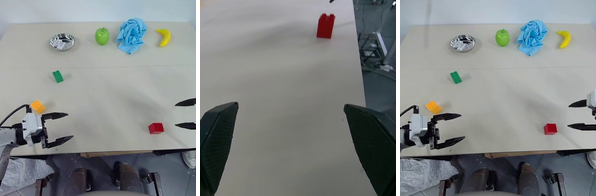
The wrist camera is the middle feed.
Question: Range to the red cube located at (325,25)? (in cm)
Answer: 33 centimeters.

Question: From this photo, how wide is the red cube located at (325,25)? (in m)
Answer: 0.03 meters.

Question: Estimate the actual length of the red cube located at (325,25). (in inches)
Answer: 2 inches.

